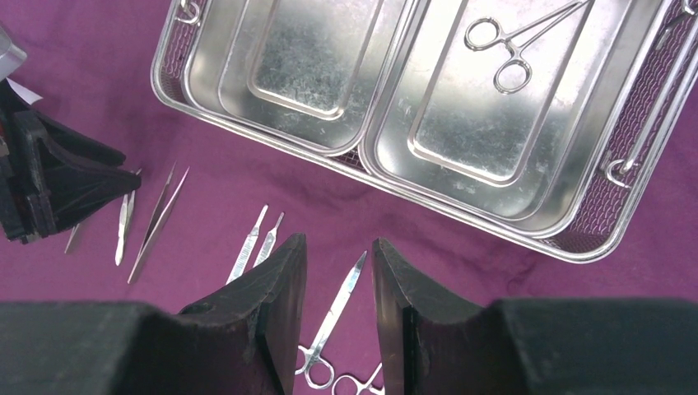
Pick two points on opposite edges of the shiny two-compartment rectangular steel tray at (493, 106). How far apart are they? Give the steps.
Real size ≈ 28.6 cm
Opposite edges: (232, 131), (670, 131)
Size in the image = 670 - 232 = 438 px
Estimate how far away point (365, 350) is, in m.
0.317
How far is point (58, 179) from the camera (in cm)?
25.0
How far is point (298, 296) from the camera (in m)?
0.122
